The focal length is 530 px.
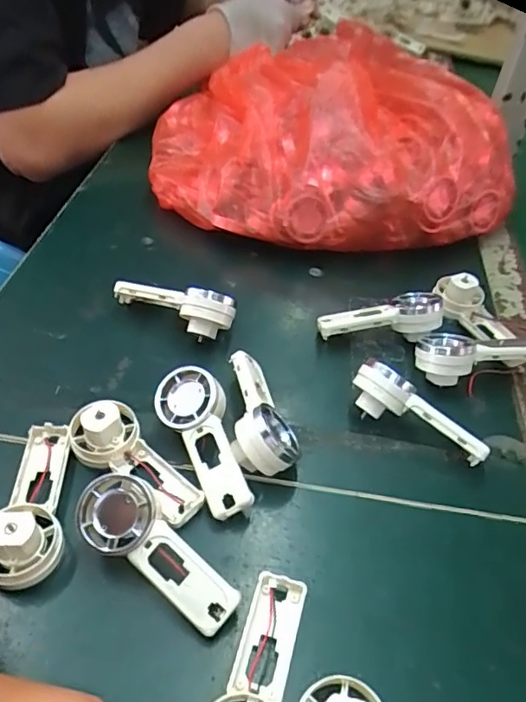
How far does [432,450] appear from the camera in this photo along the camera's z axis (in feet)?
1.12

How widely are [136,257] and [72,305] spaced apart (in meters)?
0.08

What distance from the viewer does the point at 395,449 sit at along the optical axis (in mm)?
341

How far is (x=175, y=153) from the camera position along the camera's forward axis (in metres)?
0.53

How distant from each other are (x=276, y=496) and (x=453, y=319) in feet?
0.69

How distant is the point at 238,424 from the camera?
31.3 cm

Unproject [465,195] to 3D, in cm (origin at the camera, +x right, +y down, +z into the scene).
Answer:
(17.5, -13.4, 46.4)

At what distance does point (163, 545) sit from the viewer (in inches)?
10.38

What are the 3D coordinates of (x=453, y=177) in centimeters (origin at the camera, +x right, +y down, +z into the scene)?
(16.0, -14.5, 45.1)

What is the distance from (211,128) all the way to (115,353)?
0.875 ft

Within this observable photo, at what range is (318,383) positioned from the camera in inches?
15.17

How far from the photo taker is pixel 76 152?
0.61 metres

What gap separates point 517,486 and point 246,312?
230 mm

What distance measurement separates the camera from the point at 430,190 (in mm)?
441

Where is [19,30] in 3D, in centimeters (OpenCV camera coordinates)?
(-22.8, -29.9, 51.0)

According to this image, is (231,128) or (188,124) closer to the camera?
(231,128)

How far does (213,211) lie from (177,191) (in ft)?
0.15

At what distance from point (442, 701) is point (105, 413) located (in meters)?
0.22

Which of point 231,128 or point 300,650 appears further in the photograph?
point 231,128

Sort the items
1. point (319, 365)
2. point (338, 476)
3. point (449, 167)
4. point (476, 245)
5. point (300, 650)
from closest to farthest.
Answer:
1. point (300, 650)
2. point (338, 476)
3. point (319, 365)
4. point (449, 167)
5. point (476, 245)

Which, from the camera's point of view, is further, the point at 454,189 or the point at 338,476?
the point at 454,189

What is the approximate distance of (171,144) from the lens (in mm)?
534

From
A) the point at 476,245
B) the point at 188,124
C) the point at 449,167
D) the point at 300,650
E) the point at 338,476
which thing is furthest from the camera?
the point at 188,124
